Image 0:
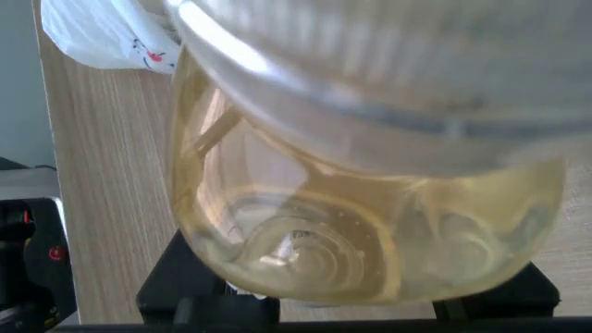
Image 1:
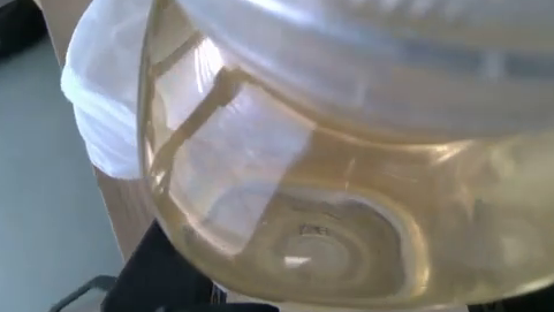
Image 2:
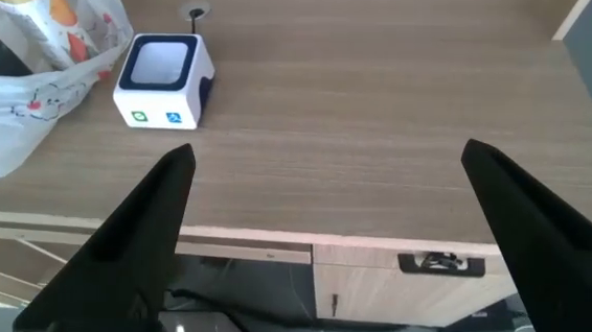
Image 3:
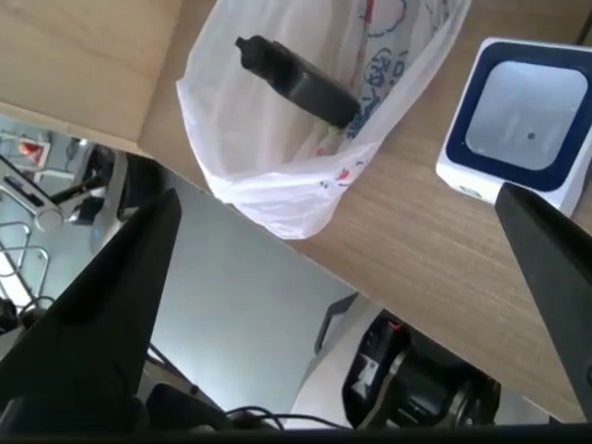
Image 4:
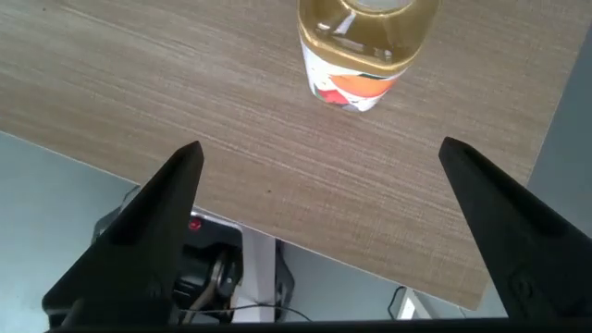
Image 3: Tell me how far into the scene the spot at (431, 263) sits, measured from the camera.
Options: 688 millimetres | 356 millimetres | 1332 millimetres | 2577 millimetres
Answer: 356 millimetres
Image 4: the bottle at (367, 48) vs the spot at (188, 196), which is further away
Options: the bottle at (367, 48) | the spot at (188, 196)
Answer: the bottle at (367, 48)
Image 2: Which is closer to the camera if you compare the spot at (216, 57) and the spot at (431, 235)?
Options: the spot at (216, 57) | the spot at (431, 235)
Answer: the spot at (431, 235)
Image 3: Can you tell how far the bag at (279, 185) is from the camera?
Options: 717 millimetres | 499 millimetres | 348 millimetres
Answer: 348 millimetres
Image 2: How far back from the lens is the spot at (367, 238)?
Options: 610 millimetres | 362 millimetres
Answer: 362 millimetres
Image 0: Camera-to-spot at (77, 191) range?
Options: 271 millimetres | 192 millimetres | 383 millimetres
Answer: 271 millimetres
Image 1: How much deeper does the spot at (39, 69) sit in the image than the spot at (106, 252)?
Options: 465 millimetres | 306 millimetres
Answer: 465 millimetres
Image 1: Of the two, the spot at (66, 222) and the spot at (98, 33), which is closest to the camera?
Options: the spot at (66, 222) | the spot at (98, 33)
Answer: the spot at (98, 33)
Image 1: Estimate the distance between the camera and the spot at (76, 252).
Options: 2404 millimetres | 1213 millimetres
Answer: 1213 millimetres
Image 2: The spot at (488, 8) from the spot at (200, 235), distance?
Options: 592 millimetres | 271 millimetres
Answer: 592 millimetres
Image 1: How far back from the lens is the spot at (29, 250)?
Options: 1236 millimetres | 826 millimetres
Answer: 1236 millimetres
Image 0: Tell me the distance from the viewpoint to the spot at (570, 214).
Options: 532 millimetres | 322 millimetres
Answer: 322 millimetres
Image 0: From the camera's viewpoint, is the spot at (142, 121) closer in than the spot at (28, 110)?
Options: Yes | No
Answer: Yes
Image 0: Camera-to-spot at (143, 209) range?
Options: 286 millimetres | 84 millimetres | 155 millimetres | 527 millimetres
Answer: 286 millimetres
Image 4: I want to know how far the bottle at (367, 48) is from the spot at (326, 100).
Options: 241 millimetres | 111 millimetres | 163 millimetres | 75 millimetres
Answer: 111 millimetres
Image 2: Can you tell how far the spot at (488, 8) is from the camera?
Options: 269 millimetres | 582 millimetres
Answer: 582 millimetres
